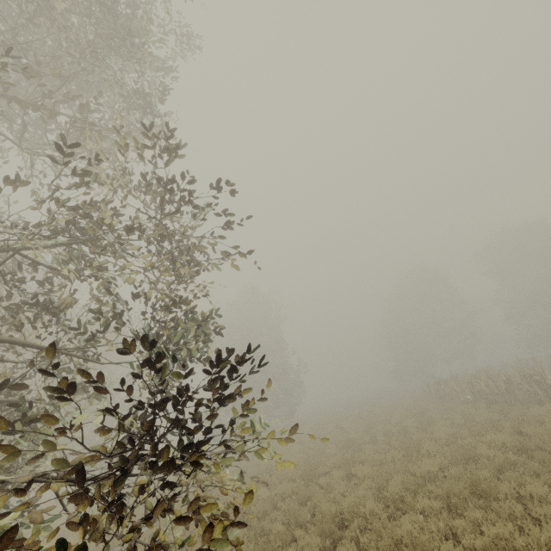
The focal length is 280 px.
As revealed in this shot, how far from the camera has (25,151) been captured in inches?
247

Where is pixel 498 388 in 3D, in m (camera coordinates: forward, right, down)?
(15.82, 12.83, 6.50)

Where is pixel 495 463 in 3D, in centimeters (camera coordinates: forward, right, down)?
(743, 593, 507)

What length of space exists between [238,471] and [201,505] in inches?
570

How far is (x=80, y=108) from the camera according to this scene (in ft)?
21.0

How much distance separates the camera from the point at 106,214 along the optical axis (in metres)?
3.69

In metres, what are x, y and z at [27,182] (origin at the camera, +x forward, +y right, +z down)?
(4.55, -4.09, -1.54)

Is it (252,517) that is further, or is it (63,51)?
(63,51)

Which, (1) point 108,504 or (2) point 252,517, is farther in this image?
(2) point 252,517

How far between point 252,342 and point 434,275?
102ft

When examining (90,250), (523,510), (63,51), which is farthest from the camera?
(63,51)

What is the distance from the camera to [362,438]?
16.4m

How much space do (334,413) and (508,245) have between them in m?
34.2

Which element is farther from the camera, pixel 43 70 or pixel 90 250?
pixel 43 70

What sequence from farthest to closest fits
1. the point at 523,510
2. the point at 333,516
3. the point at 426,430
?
the point at 426,430
the point at 333,516
the point at 523,510
